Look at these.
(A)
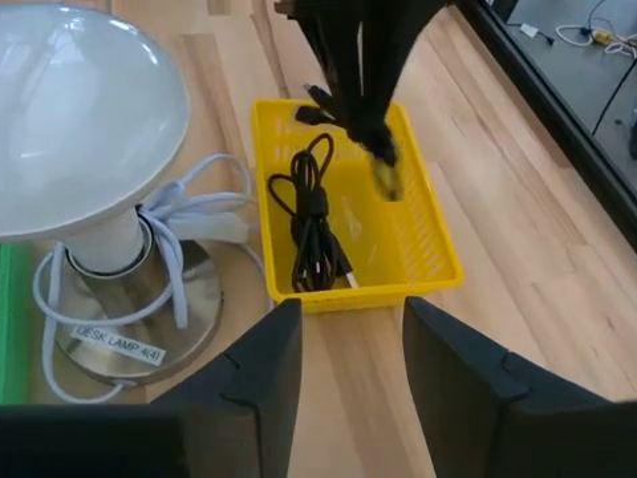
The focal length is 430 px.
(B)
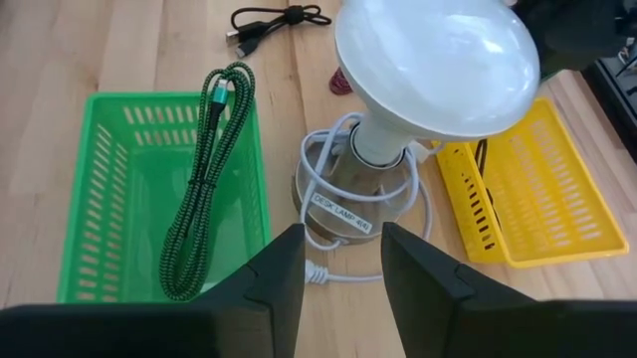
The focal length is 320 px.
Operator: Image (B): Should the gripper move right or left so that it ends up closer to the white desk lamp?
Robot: right
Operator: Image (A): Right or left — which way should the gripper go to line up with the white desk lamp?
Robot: left
